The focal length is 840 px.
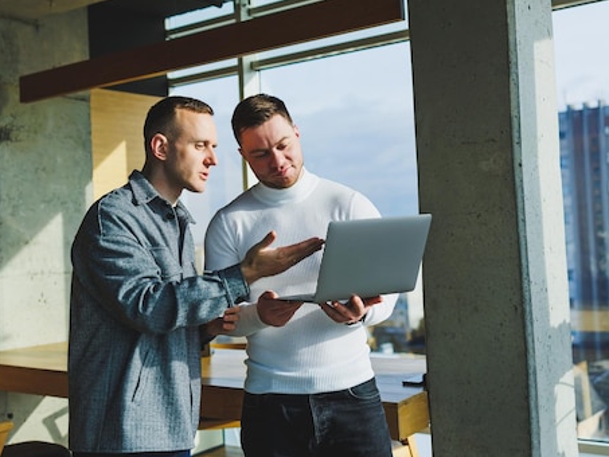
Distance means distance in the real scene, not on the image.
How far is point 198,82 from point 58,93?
196 centimetres

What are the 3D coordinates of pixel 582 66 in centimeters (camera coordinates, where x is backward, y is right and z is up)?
(-481, 157, 92)

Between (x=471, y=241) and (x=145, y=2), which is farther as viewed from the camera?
(x=145, y=2)

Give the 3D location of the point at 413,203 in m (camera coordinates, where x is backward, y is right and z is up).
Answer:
(-5.43, 0.70, 0.16)

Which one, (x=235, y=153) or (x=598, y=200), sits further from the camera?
(x=235, y=153)

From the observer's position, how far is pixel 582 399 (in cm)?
498

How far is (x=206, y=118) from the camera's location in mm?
2138

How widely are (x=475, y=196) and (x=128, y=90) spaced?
4001 millimetres

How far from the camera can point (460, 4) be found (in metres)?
2.83

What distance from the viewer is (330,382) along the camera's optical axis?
2.19 m

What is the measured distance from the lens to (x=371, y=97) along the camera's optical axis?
5.57 m

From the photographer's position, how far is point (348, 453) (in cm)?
221

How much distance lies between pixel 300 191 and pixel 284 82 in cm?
379

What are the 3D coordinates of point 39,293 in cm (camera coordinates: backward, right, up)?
(-536, -170, -42)

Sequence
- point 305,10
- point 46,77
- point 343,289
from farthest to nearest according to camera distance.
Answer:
point 46,77
point 305,10
point 343,289

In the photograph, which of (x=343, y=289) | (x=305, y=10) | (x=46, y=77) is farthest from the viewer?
(x=46, y=77)

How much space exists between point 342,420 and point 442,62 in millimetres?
1311

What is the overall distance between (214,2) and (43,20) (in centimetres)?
120

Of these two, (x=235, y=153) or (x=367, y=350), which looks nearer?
(x=367, y=350)

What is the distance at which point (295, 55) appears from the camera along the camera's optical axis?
19.1ft

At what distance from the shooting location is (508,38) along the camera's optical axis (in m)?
2.73

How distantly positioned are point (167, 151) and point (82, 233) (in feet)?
0.97

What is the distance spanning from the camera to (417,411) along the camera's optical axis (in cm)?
339
